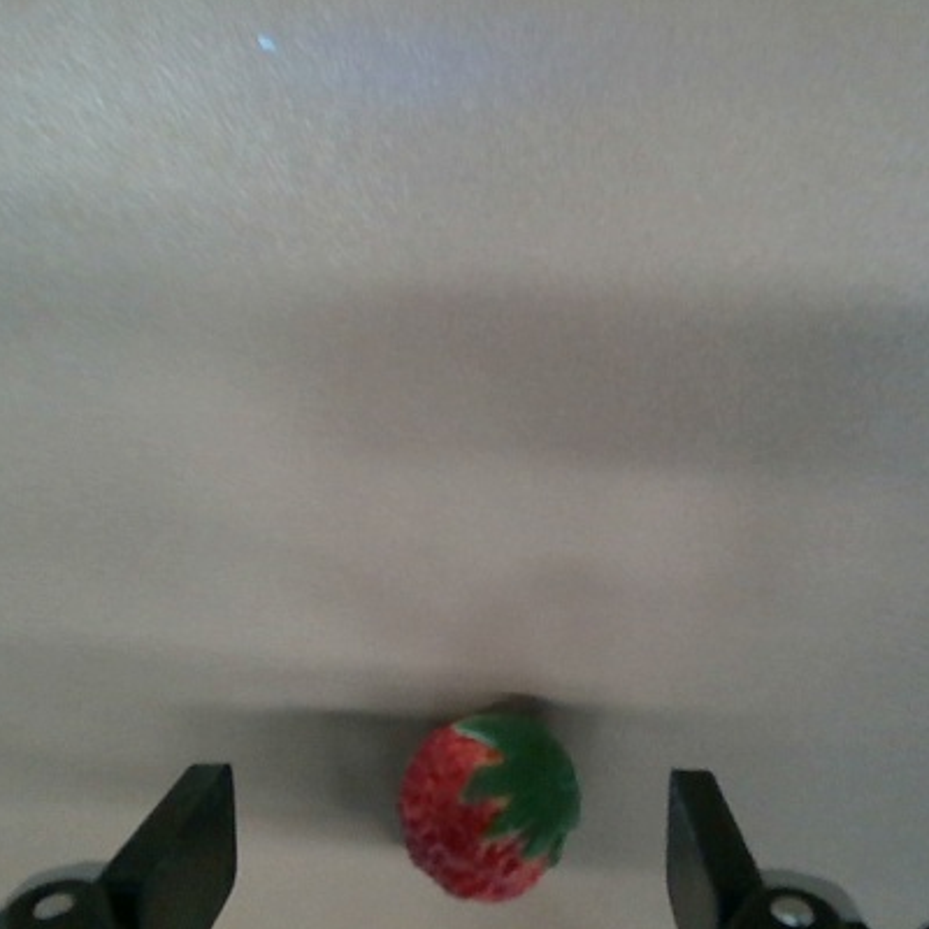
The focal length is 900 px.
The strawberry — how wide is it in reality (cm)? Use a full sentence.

The width across the strawberry works out to 3.2 cm.

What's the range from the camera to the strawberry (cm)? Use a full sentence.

The strawberry appears at a camera distance of 14.9 cm.

